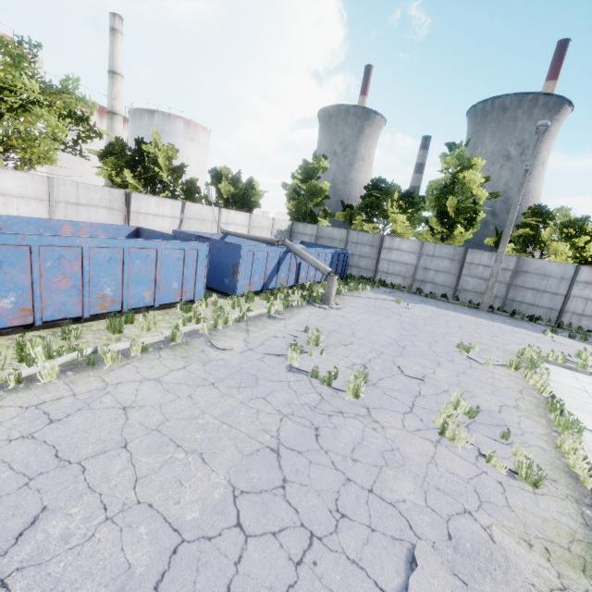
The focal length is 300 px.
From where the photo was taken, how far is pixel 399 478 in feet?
14.4

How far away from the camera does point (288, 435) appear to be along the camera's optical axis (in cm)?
492

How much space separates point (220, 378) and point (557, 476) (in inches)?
246

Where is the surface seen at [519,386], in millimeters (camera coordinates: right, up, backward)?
(6297, -2542, -8344)

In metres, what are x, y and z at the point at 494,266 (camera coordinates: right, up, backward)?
(12.26, 1.80, -18.30)

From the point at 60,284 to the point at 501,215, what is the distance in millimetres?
94848

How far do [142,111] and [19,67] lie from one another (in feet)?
136

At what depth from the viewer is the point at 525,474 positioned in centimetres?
469

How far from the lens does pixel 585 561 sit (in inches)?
141

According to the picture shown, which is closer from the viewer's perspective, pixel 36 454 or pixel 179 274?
pixel 36 454

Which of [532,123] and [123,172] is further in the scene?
[532,123]

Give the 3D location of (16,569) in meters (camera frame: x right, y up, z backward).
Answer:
(-2.52, -2.46, -2.67)

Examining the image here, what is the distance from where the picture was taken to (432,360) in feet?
30.3

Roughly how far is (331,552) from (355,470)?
1303 millimetres

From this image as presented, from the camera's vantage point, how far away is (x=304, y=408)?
5.73m

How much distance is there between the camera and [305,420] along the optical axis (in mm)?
5375

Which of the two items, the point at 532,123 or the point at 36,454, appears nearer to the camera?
the point at 36,454

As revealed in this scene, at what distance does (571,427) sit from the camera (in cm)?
619

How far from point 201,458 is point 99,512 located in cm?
124

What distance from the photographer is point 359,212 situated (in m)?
29.3

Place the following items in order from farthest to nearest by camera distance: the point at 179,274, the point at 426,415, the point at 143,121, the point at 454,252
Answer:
1. the point at 143,121
2. the point at 454,252
3. the point at 179,274
4. the point at 426,415

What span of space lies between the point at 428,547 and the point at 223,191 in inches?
928

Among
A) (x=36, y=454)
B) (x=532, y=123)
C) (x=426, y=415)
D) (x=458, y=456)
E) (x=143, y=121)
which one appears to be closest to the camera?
(x=36, y=454)
